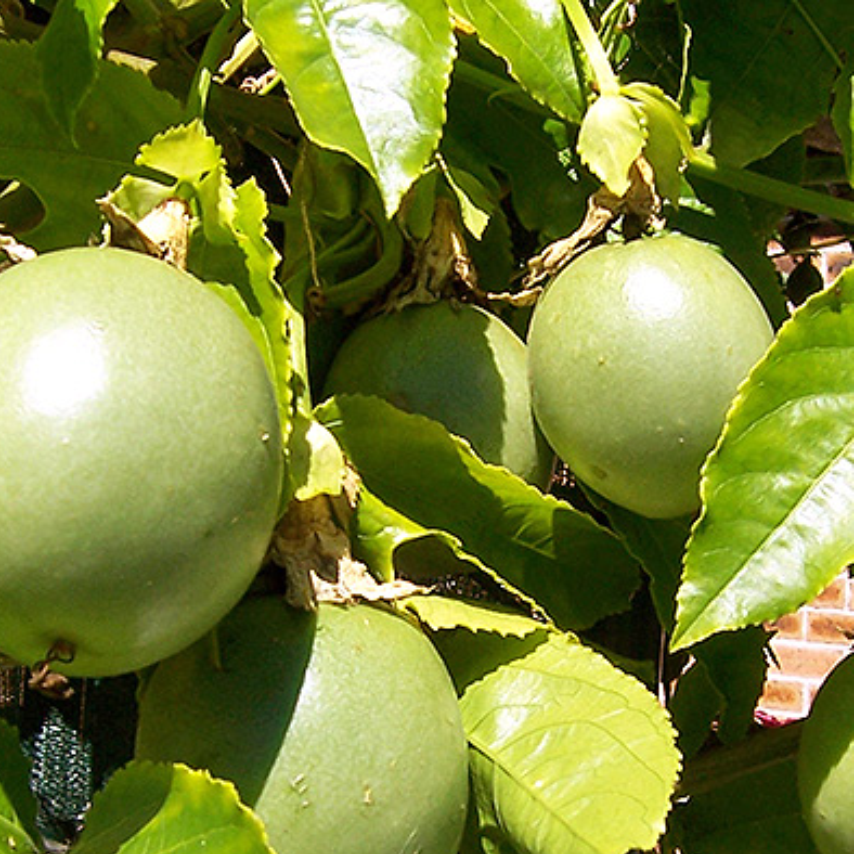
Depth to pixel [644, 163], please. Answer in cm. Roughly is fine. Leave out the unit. 46
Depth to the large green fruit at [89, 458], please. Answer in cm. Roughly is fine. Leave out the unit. 35
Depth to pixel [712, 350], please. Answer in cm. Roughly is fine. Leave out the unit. 43
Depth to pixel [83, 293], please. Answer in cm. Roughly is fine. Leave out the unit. 37
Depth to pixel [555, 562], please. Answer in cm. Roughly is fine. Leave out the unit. 46
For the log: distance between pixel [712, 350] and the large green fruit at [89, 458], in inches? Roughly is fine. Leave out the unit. 5
